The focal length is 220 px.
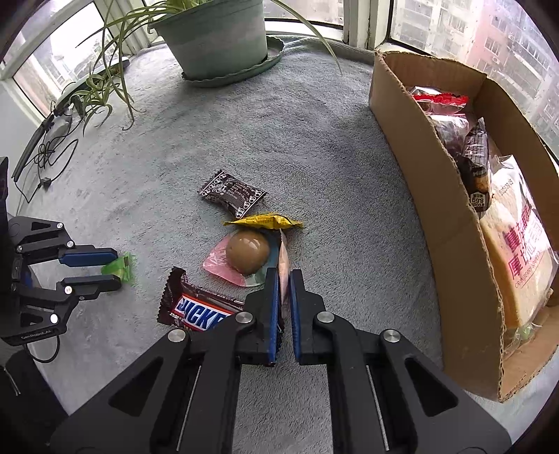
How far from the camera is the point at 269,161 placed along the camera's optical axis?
16.5 centimetres

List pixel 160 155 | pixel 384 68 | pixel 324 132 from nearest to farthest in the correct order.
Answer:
pixel 384 68, pixel 324 132, pixel 160 155

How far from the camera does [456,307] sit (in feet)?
0.278

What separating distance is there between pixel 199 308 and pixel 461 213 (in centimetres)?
15.2

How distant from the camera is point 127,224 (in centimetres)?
16.5

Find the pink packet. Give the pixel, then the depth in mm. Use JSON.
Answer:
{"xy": [283, 269], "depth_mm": 123}

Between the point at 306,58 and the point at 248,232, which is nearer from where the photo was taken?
the point at 248,232

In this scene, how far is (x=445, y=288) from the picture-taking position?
9.9 cm

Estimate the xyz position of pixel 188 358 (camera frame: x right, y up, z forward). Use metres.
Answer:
(-0.033, -0.048, 0.060)

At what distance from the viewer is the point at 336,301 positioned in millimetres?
121

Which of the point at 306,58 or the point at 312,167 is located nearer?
the point at 312,167

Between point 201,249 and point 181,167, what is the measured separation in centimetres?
8.3

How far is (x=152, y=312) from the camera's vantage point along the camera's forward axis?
0.432 feet

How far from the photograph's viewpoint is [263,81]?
213 millimetres

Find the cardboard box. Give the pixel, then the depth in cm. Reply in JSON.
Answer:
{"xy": [433, 195], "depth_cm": 10.4}

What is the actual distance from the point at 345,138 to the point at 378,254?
0.319ft

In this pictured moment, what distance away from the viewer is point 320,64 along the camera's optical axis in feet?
0.713

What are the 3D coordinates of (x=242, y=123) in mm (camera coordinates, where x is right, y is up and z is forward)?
(-36, 93, 187)

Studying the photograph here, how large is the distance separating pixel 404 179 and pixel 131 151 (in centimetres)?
28.5
